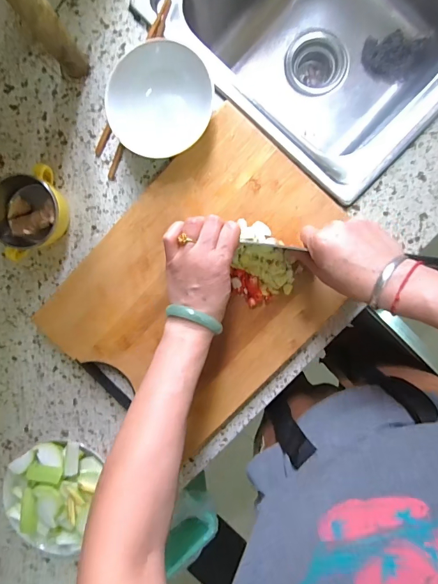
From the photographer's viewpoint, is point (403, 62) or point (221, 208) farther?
point (403, 62)

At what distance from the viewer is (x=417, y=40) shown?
621mm

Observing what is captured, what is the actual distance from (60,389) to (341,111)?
0.679m

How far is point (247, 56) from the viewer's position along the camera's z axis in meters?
0.667

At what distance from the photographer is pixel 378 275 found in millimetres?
353

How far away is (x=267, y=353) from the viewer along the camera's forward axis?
49.7cm

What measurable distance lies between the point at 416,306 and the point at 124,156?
40.4cm

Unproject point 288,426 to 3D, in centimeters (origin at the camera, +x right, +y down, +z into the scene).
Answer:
(8.9, 17.3, 47.8)

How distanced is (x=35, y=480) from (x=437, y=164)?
68.0 cm

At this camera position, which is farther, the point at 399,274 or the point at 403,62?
the point at 403,62

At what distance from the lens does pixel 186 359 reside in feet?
1.233

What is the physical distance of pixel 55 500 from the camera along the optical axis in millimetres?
501

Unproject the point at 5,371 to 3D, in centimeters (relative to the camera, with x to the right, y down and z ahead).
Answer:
(-32.0, 11.9, 54.4)

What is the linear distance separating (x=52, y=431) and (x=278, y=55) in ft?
2.470

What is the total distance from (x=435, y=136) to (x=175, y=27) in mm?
372

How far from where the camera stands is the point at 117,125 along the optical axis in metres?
0.441

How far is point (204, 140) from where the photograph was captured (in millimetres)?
466

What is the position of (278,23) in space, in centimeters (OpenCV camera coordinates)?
(10.8, -49.2, 66.3)

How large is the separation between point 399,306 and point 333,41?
1.877ft

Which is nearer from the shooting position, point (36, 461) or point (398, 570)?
point (398, 570)

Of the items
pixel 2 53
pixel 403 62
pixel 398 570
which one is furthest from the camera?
pixel 403 62

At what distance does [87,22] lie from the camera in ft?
1.584

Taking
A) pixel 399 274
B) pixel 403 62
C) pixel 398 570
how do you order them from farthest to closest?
pixel 403 62
pixel 399 274
pixel 398 570
